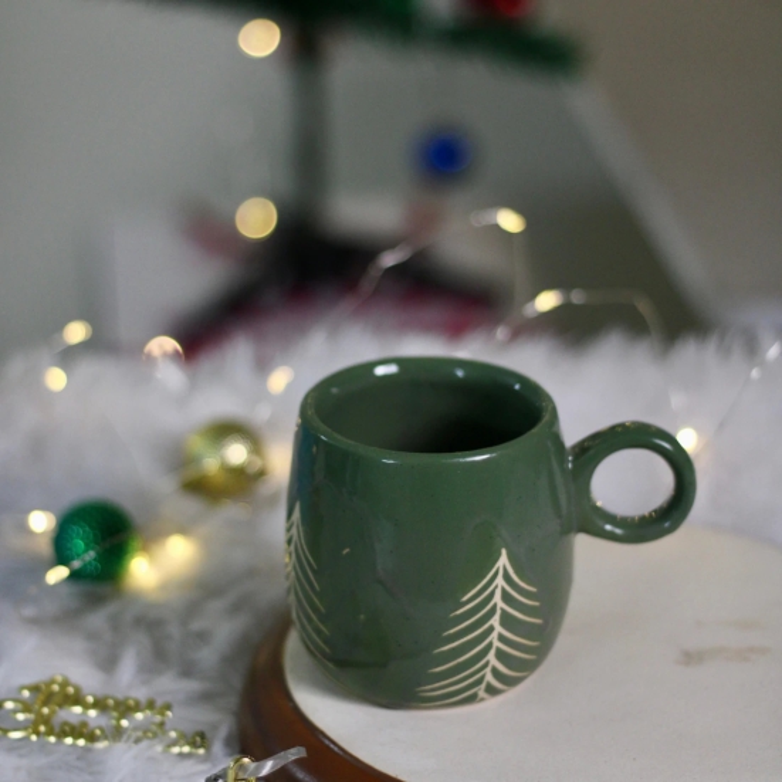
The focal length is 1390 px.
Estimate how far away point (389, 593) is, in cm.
40.6
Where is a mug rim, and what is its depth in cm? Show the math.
Pixel: (393, 368)
Edges: (300, 410), (552, 405)
Span in pixels = √((552 − 300)² + (410 − 405)²) = 252 px
Real span ≈ 7.8 cm
Distance from the camera = focal length × real span / span in pixels = 1390 × 7.8 / 252 = 43.0 cm
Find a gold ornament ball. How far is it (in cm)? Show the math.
Pixel: (223, 460)
Edges: (182, 476), (261, 447)
Span in pixels = √((261 − 182)² + (476 − 447)²) = 84 px
Real span ≈ 3.4 cm
Distance from the camera = focal length × real span / span in pixels = 1390 × 3.4 / 84 = 56.3 cm
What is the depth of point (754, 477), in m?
0.53
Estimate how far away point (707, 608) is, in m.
0.47
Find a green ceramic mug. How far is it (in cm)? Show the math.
Pixel: (444, 525)
Edges: (300, 636), (643, 423)
Span in pixels = √((643 − 300)² + (636 − 423)²) = 404 px
Real span ≈ 12.0 cm
Distance from the camera = focal length × real span / span in pixels = 1390 × 12.0 / 404 = 41.3 cm
